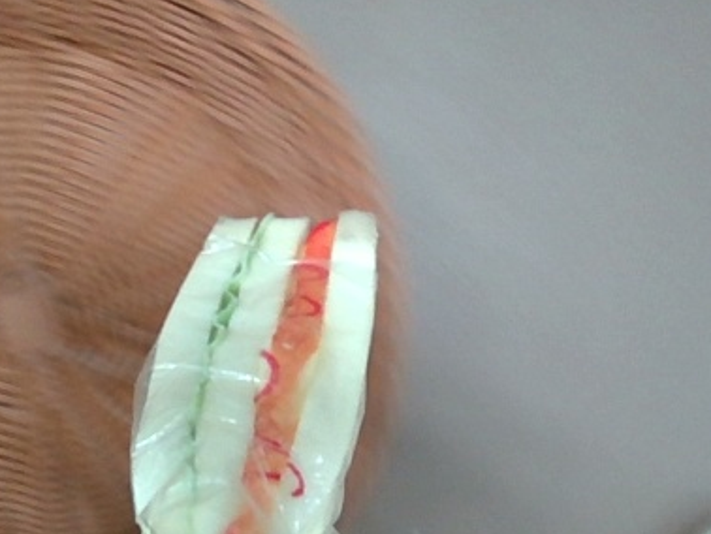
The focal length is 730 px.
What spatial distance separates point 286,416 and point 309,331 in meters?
0.020

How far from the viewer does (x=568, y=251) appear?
31.8 cm

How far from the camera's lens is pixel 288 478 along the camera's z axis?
0.137 meters

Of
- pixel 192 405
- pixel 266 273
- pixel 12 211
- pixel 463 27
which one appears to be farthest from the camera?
pixel 463 27

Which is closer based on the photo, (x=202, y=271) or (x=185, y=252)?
(x=202, y=271)

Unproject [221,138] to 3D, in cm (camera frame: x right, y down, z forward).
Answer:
(-5.4, -5.0, 29.1)

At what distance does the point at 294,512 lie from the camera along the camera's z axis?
0.135 m

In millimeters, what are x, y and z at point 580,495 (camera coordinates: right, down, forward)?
(99, 101, 324)

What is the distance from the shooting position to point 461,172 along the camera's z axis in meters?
0.313

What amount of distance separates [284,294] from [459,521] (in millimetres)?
203

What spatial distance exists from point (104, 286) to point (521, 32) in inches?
7.79

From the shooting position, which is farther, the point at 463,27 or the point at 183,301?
the point at 463,27

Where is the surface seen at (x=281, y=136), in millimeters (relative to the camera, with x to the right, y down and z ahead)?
(-28, -47, 273)

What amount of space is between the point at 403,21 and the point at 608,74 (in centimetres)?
8.6

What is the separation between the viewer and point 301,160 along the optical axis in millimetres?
271

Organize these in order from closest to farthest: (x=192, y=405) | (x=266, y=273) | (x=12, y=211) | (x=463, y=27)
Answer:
(x=192, y=405) < (x=266, y=273) < (x=12, y=211) < (x=463, y=27)

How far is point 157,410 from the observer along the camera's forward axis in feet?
0.464

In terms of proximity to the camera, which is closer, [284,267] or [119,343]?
[284,267]

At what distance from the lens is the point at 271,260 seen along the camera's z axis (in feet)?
0.547

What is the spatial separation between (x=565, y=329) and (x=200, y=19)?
192 mm

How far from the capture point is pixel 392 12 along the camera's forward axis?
308 millimetres

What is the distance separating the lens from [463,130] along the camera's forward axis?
31.2 centimetres

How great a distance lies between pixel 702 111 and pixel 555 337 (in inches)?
4.25
